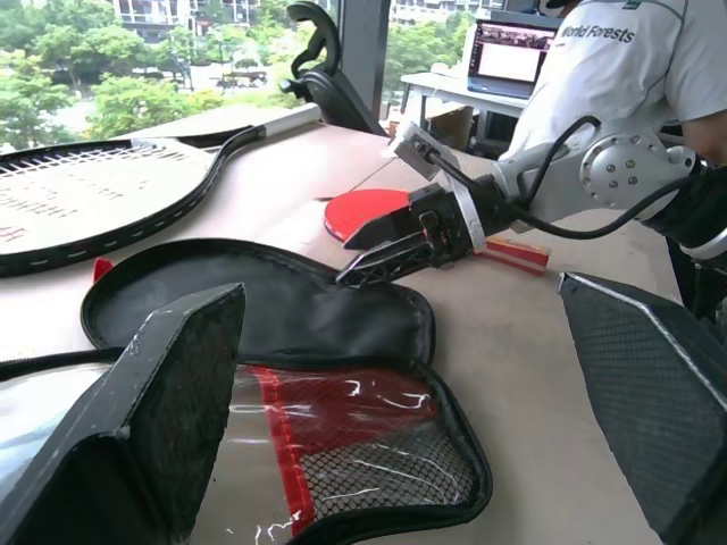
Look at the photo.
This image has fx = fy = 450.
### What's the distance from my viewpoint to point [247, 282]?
366mm

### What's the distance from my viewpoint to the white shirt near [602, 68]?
921mm

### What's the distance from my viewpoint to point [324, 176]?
583mm

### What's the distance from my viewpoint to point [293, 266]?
390mm

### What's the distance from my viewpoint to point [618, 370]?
79mm

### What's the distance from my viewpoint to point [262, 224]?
462mm

